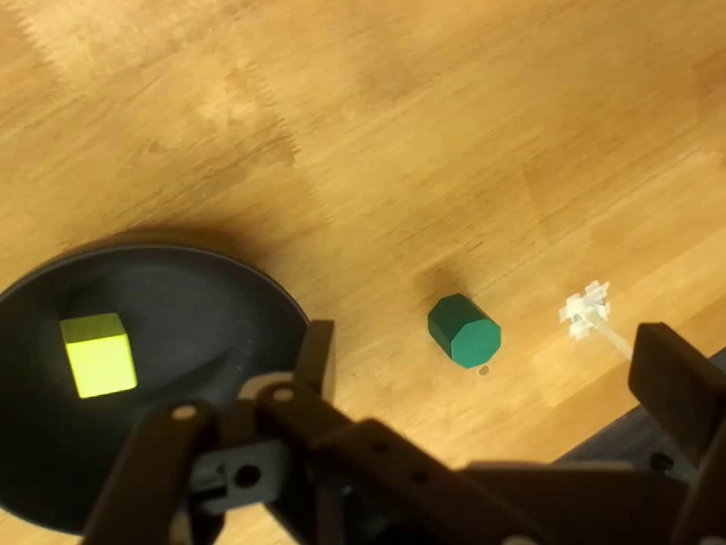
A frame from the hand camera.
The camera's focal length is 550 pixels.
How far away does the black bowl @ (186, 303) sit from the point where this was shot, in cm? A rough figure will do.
around 33 cm
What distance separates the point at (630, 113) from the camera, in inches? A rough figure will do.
around 15 in
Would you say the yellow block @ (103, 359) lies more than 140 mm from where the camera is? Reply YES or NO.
YES
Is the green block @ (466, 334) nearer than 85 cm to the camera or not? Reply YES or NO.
YES
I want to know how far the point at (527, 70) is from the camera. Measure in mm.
around 343 mm
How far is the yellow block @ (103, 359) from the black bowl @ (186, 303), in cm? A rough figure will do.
around 5 cm
